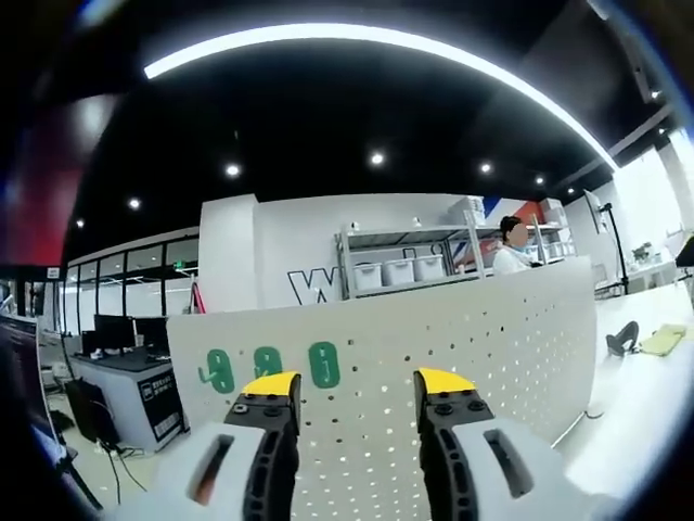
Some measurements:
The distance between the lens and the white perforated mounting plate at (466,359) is 0.21 m.
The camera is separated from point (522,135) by 2.21 m.
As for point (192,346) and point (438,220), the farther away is point (438,220).
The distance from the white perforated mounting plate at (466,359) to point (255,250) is 2.53 m.
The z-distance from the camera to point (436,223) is 3.03 m.
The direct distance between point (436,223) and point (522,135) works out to 1.97 m.
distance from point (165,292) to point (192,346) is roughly 3.76 m
